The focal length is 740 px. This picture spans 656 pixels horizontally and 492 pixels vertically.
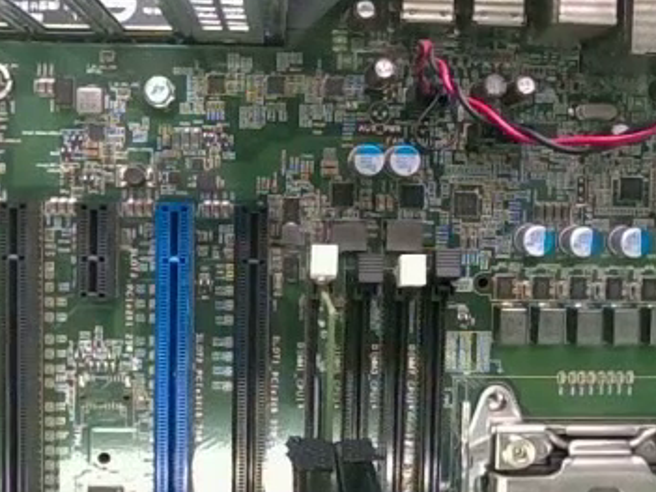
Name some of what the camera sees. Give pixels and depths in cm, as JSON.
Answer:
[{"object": "motherboard", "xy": [270, 262], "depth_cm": 20.0}]

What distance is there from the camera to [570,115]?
0.669 feet

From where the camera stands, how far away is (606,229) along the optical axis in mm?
206

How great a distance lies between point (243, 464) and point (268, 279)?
5.1 cm

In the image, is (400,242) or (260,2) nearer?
(260,2)

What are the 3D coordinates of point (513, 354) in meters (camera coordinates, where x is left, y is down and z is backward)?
(-0.051, 0.030, -0.207)

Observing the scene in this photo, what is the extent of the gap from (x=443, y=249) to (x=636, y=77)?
76 mm

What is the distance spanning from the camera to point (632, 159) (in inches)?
8.12

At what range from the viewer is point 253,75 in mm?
197

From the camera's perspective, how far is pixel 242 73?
0.197 meters

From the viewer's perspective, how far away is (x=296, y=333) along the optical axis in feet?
0.662

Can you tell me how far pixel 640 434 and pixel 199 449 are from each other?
122 millimetres

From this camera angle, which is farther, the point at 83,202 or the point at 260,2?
the point at 83,202

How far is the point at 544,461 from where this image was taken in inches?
8.10

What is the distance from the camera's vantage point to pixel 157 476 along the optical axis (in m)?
0.196

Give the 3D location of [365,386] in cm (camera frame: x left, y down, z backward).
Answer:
(-1.0, 3.8, -20.2)

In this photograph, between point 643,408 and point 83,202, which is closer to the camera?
point 83,202

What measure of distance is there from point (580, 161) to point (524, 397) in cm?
6.7
